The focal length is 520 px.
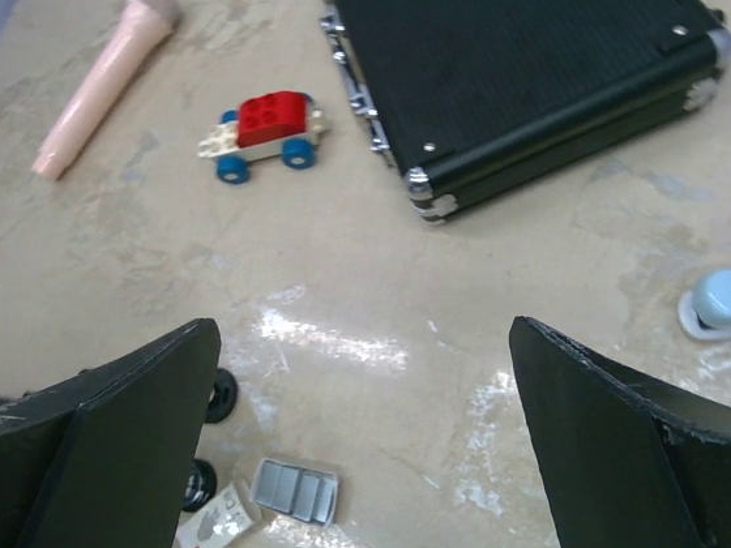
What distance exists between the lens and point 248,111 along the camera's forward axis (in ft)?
1.36

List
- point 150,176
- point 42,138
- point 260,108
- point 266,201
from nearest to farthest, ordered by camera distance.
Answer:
point 260,108 < point 266,201 < point 150,176 < point 42,138

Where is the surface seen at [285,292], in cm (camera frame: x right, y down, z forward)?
(-6.3, 1.5, 40.1)

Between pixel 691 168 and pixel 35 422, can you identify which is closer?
pixel 35 422

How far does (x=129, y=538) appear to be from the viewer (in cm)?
9.7

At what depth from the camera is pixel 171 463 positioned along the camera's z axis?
116mm

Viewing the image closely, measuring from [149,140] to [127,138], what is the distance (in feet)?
0.10

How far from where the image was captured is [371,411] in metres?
0.35

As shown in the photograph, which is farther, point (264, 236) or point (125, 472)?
point (264, 236)

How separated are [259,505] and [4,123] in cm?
56.8

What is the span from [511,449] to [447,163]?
179 mm

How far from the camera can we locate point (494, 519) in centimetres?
30.2

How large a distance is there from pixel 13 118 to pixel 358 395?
0.56 metres

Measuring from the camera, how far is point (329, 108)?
44.6 cm

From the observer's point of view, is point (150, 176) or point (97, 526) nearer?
point (97, 526)

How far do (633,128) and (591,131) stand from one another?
0.03 m

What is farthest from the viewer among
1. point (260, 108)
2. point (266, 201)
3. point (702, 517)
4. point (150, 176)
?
point (150, 176)

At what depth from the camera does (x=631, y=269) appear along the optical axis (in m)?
0.32

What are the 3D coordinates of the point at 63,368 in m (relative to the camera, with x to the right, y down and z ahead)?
(-0.269, 0.084, 0.454)

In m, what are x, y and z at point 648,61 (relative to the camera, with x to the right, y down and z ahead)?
(0.165, -0.124, 0.295)

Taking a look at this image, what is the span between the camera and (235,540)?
351 mm

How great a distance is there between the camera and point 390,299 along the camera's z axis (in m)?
0.37

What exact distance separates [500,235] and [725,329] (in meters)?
0.14
